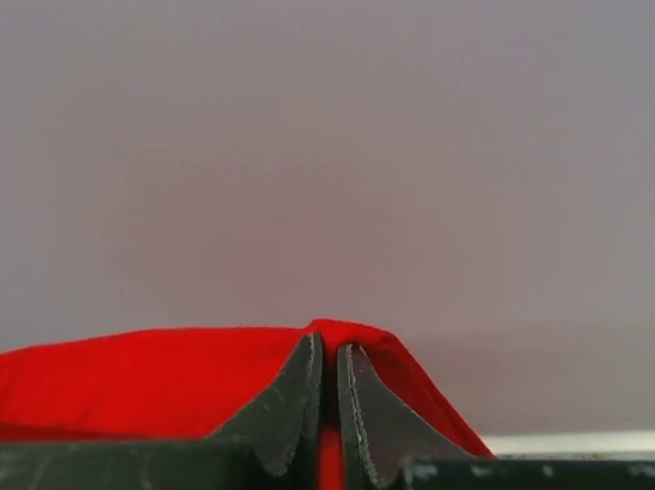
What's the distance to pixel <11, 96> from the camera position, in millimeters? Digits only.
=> 373
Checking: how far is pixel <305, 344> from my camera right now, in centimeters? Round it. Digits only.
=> 13
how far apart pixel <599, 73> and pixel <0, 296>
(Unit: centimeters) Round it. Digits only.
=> 60
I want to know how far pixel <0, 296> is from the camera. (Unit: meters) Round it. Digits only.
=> 0.60
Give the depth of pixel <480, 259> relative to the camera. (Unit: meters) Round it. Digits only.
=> 0.39
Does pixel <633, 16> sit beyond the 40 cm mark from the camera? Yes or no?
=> no
